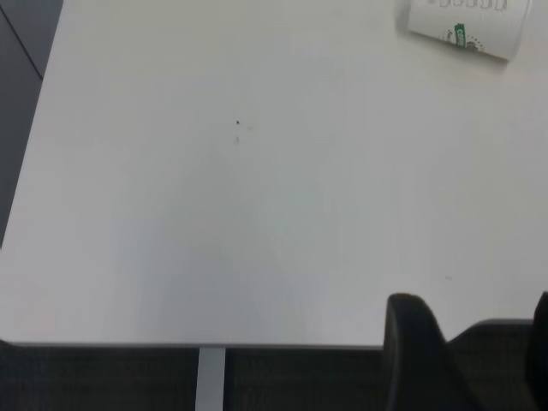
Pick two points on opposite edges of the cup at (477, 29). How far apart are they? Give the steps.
Physical size ≈ 11.9 cm
Opposite edges: (409, 29), (521, 29)
Size in the image = 521 - 409 = 112 px
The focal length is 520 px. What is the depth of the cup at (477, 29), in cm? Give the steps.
Depth = focal length * physical size / size in the image = 520 * 11.9 / 112 = 55.2 cm
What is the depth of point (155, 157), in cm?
54.0
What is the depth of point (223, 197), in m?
0.521
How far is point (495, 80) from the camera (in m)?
0.579
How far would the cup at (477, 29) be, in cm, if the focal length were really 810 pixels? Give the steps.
Depth = focal length * physical size / size in the image = 810 * 11.9 / 112 = 86.1 cm
